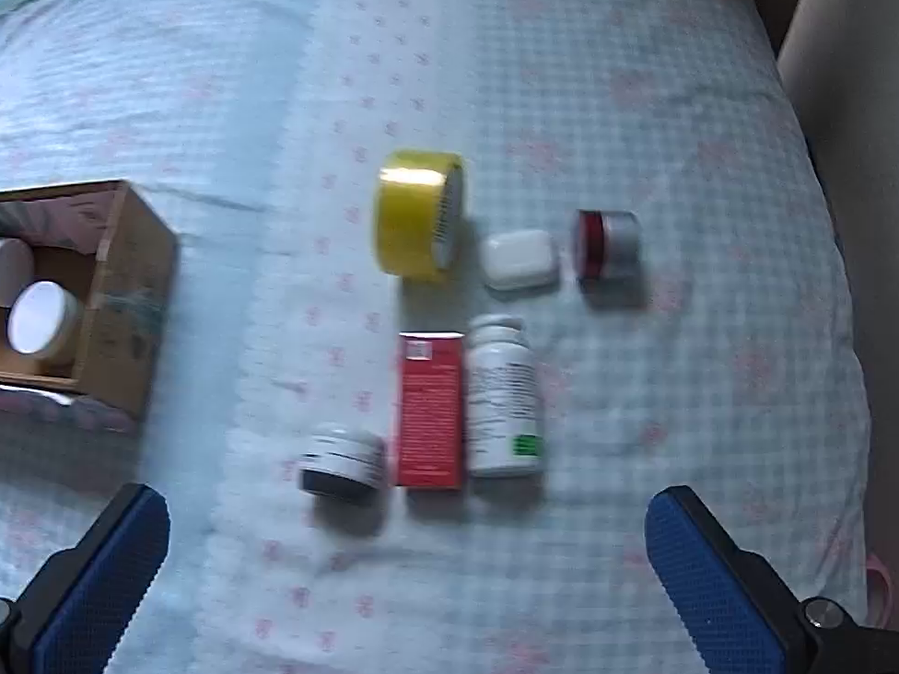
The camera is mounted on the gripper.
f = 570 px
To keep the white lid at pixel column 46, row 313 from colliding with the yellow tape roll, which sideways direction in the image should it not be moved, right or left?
right
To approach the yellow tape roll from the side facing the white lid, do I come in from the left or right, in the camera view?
left
